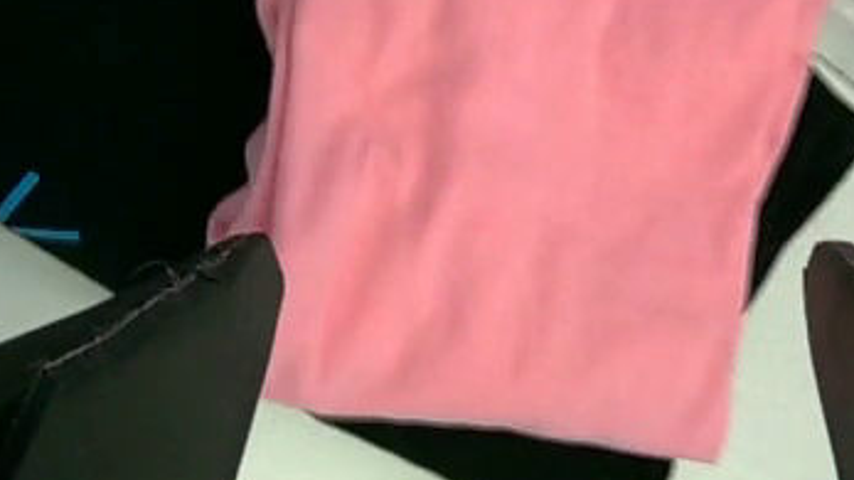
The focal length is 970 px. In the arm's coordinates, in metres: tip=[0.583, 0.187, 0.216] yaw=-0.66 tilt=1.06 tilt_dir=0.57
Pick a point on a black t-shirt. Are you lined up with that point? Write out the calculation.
Black t-shirt: pixel (75, 20)
Where the gripper would land if lowered vertically: (312, 246)
Gap right in the picture: about -0.058 m
Gap up in the picture: about 0.063 m
Picture right, in the arm's axes = (cos(yaw), sin(yaw)) = (cos(-0.66), sin(-0.66)) = (0.790, -0.613)
Picture up, in the arm's axes = (-sin(yaw), cos(yaw)) = (0.613, 0.790)
Move = gap right * picture right + gap up * picture up = -0.058 * (0.790, -0.613) + 0.063 * (0.613, 0.790) = (-0.007, 0.085) m
Goal = tip + move = (0.583, 0.187) + (-0.007, 0.085) = (0.576, 0.272) m
Distance to move = sqrt((-0.007)^2 + 0.085^2) = 0.085 m
Lined up (within 0.02 m)? 0.085 >= 0.02, so no
